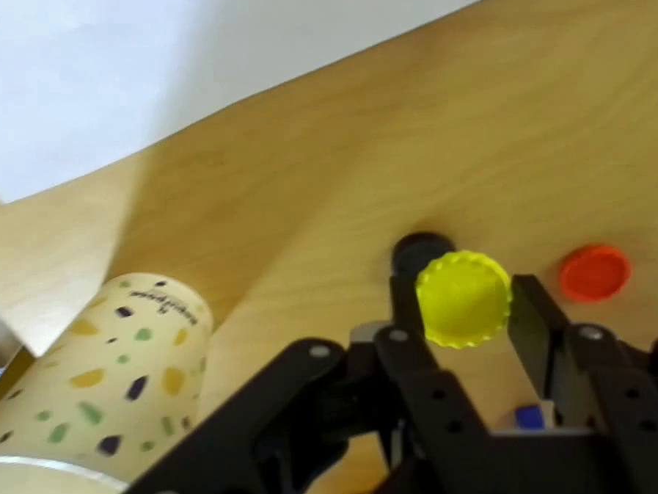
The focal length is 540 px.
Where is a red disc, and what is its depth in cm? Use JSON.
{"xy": [595, 273], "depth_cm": 24.7}
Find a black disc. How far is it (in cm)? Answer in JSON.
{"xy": [417, 252], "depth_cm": 23.9}
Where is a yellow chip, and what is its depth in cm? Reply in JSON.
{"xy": [463, 299], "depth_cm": 16.6}
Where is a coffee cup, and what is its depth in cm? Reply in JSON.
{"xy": [109, 373], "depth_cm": 21.2}
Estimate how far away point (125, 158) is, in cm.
22.6
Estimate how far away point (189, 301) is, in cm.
26.9
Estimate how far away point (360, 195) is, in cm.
23.3
